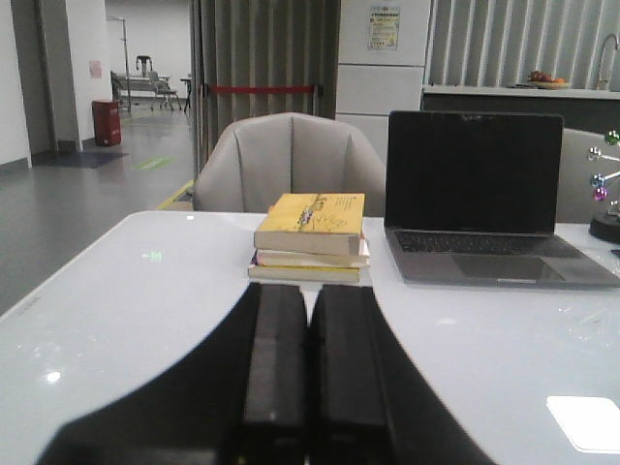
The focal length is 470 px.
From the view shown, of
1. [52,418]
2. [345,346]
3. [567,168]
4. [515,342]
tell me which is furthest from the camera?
[567,168]

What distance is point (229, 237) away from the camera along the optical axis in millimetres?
804

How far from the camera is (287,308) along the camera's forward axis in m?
0.106

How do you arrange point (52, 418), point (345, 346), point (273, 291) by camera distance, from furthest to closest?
point (52, 418) → point (273, 291) → point (345, 346)

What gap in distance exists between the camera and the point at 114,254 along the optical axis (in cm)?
72.4

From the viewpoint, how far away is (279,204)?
77.7cm

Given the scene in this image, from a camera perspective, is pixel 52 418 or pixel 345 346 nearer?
pixel 345 346

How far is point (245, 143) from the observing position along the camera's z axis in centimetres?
116.7

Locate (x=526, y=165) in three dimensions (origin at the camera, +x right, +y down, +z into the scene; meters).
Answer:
(0.375, -0.080, 0.831)

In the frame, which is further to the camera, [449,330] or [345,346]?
[449,330]

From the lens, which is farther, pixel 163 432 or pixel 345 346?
pixel 345 346

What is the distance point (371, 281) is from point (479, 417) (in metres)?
0.268

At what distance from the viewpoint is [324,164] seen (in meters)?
1.214

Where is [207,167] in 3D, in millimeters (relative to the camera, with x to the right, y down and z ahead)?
(-242, -103, 1115)

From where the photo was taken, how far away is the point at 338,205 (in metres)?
0.760

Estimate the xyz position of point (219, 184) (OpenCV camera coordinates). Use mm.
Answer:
(-212, -61, 1103)

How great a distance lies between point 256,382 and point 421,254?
67.6cm

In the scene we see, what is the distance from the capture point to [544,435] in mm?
384

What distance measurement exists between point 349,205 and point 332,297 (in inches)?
25.73

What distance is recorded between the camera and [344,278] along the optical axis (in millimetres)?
647

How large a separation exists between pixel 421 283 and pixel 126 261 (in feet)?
1.400

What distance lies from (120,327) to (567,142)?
1044 mm

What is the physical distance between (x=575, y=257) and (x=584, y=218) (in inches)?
15.29
